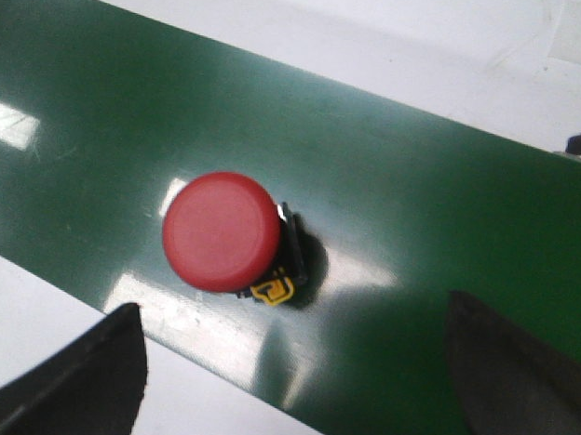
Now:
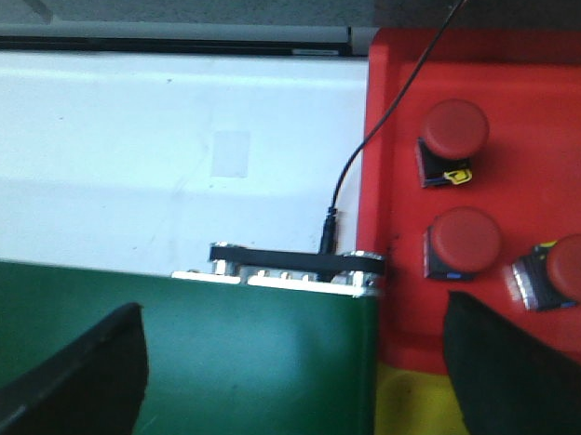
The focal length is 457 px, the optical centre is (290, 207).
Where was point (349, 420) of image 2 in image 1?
out of view
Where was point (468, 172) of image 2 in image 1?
out of view
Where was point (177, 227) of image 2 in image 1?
[485, 110]
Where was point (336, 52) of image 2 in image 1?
out of view
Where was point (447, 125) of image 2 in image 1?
out of view
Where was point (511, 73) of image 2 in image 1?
out of view
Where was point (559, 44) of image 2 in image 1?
out of view
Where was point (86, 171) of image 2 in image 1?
[373, 10]
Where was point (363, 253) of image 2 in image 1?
out of view
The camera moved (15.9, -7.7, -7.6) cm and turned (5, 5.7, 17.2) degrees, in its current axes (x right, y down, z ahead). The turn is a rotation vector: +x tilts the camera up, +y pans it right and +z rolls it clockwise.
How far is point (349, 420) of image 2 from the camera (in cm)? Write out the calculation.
In image 1: out of view, so can't triangulate
Depth ≈ 24.9 cm
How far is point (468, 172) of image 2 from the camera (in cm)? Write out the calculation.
In image 1: out of view, so can't triangulate
Depth ≈ 30.0 cm
